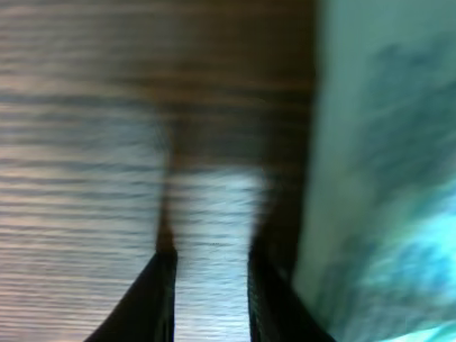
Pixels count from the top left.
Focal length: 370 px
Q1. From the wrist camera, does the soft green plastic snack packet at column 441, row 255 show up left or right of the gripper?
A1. right

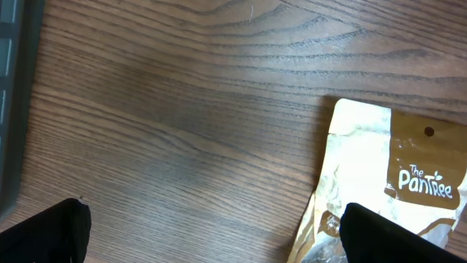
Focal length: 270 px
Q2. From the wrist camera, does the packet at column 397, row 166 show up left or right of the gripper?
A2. right

